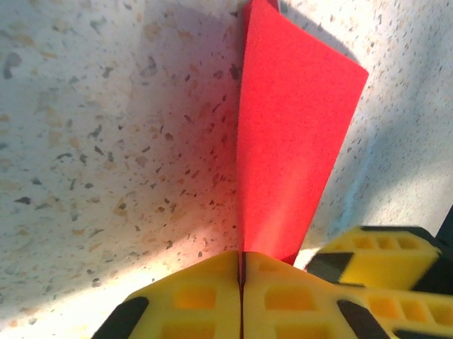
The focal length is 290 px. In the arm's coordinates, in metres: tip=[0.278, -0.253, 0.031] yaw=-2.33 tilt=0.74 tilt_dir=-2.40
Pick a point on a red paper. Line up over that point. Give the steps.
Red paper: pixel (302, 88)
Where the gripper would land: (202, 230)
Offset right in the picture ≈ 0.045 m
Offset up in the picture ≈ 0.046 m
Picture right, in the arm's axes = (cos(yaw), sin(yaw)) = (cos(-2.33), sin(-2.33)) = (-0.688, -0.725)
Picture up, in the arm's axes = (-sin(yaw), cos(yaw)) = (0.725, -0.688)
Move = offset right × picture right + offset up × picture up = 0.045 × (-0.688, -0.725) + 0.046 × (0.725, -0.688) = (0.002, -0.064) m
Goal = tip + move = (0.278, -0.253) + (0.002, -0.064) = (0.280, -0.317) m
Distance to move = √(0.002² + (-0.064)²) = 0.064 m
Lined up already (within 0.02 m)? 0.064 ≥ 0.02, so no
